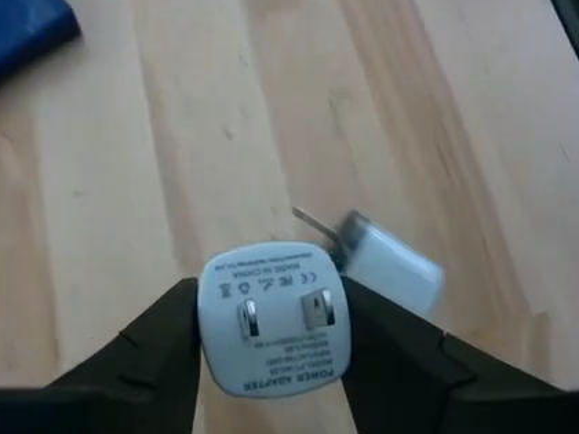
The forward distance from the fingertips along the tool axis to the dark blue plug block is 80 millimetres.
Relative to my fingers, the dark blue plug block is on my left.
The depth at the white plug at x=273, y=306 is 87 millimetres.
